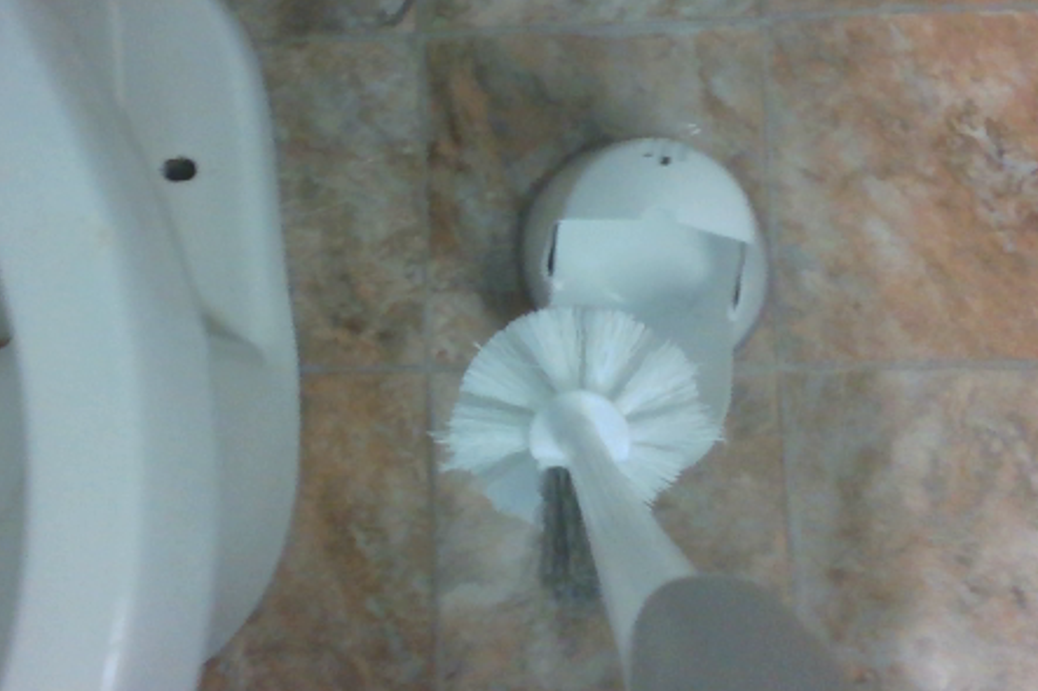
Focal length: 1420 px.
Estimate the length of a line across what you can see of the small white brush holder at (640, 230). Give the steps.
True size ≈ 13.9 cm
Edge pixels: (549, 184), (758, 317)
Size in the image = √((758 − 549)² + (317 − 184)²) = 248 px
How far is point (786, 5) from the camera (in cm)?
82.3
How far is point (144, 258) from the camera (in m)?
0.489
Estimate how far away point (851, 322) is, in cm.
80.1
